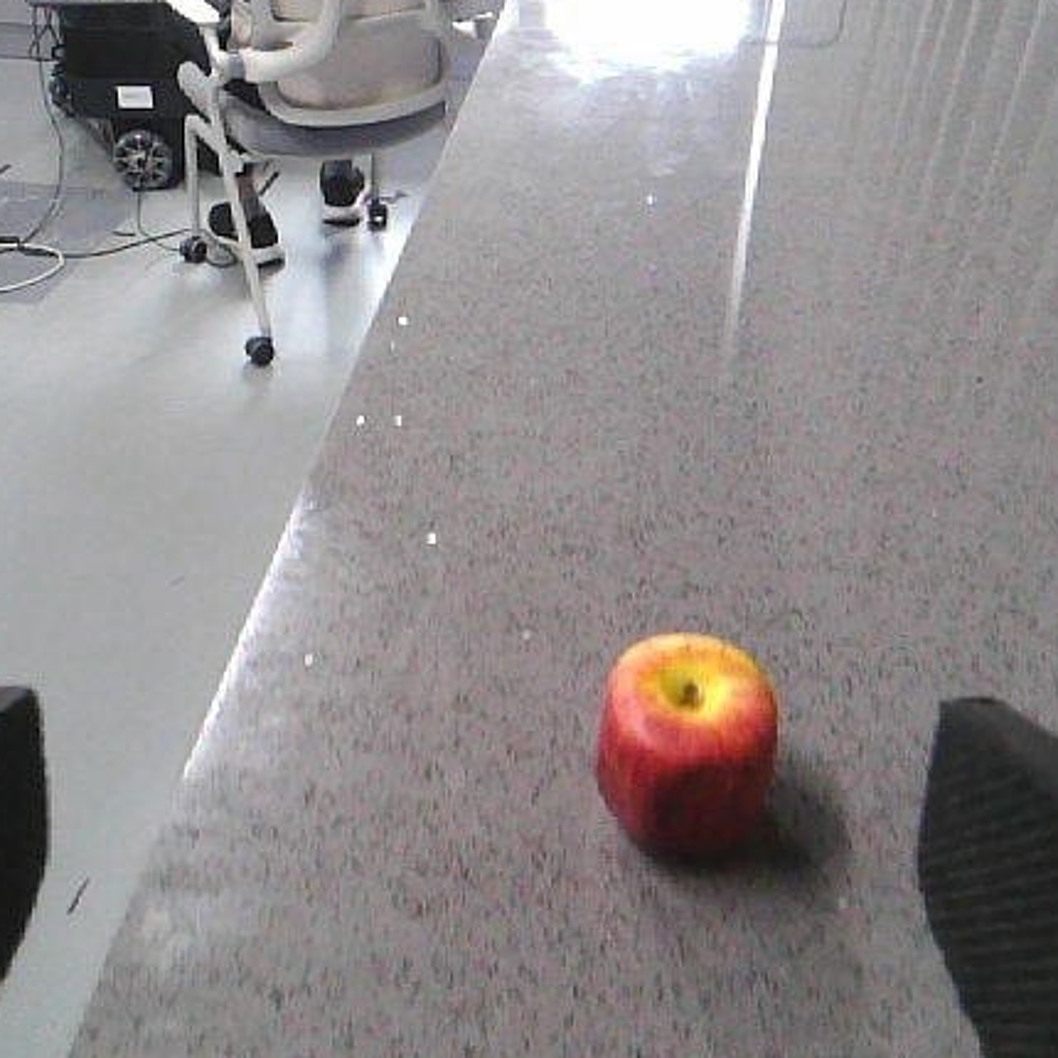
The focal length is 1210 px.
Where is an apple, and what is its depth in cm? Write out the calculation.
Pixel: (690, 744)
Edges: (686, 633), (686, 859)
Size in the image = 859 - 633 = 226 px
Actual size ≈ 8.1 cm
Distance from the camera = focal length * actual size / size in the image = 1210 * 8.1 / 226 = 43.4 cm
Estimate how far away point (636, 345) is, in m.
0.773
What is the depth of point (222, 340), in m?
2.522
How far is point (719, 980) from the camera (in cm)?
41.1
